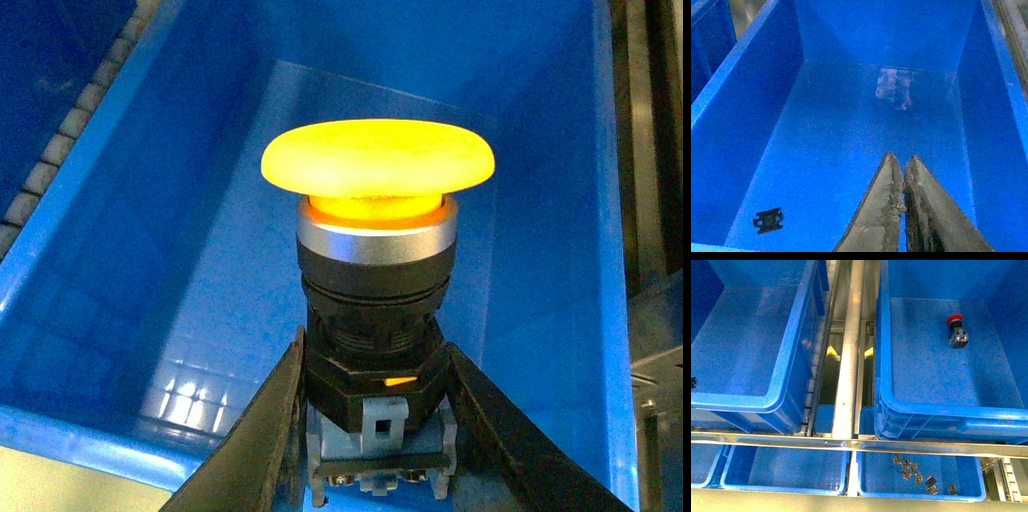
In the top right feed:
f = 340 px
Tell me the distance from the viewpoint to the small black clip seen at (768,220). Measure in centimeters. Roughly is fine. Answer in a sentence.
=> Looking through the camera, the small black clip seen at (768,220) is about 43 cm away.
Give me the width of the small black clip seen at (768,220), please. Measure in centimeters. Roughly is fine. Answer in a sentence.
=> The physical width of the small black clip seen at (768,220) comes out to 4 cm.
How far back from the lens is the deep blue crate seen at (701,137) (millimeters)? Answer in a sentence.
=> Along the camera's viewing axis, the deep blue crate seen at (701,137) is 349 mm out.
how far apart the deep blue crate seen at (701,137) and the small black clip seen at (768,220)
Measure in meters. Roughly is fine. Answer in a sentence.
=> The direct distance between the deep blue crate seen at (701,137) and the small black clip seen at (768,220) works out to 0.15 m.
